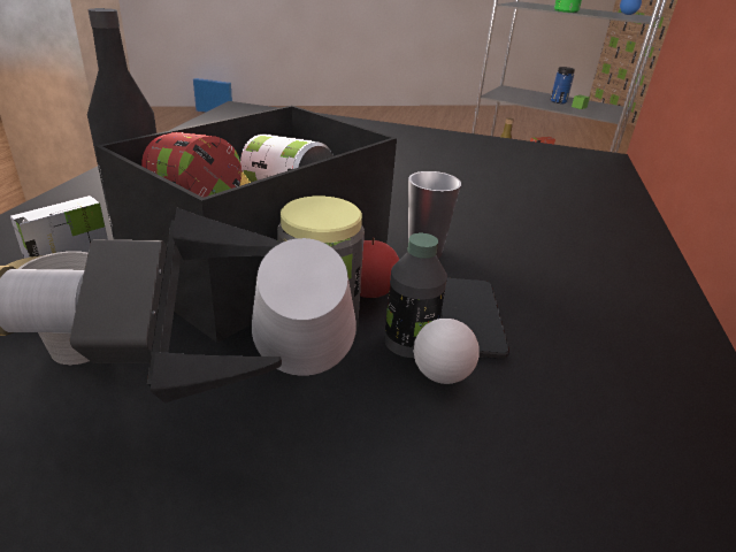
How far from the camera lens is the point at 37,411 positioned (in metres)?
0.487

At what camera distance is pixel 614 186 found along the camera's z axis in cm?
107.5

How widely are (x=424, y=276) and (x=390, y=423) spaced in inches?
5.83

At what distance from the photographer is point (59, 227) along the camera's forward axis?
66.2 centimetres

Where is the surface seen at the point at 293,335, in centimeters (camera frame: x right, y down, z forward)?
(-5.4, 4.3, 38.6)

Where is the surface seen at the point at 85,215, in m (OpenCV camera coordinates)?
(-0.362, -0.077, 0.681)

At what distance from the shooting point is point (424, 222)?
2.408 ft

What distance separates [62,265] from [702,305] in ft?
2.576

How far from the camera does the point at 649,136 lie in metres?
1.124

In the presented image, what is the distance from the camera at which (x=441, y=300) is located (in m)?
0.559

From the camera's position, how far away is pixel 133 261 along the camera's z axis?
1.302 ft

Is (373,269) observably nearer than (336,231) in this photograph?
No

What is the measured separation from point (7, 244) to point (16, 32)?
1.270 m

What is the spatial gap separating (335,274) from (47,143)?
1.830 meters

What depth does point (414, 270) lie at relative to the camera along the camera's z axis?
0.538m

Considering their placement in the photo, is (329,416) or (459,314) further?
(459,314)

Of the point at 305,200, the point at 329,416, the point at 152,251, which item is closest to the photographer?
the point at 152,251
